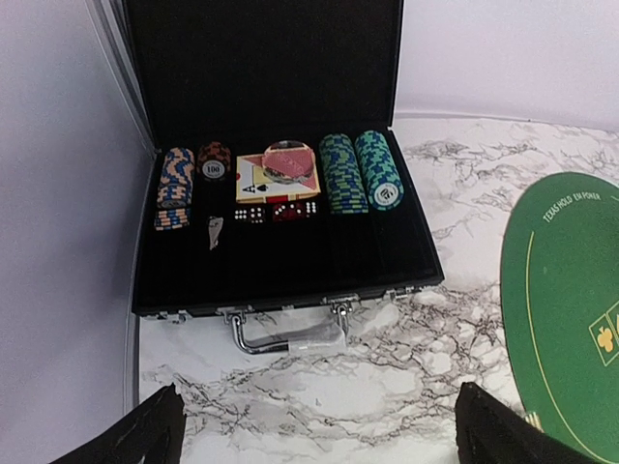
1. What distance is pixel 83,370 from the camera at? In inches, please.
~9 in
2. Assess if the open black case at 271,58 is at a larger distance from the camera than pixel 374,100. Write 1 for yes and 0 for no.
0
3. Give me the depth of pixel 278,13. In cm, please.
~28 cm
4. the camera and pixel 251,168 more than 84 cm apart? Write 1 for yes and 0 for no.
0
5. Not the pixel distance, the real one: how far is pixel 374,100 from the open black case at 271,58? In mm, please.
~133 mm
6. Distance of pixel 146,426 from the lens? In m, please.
~0.07 m
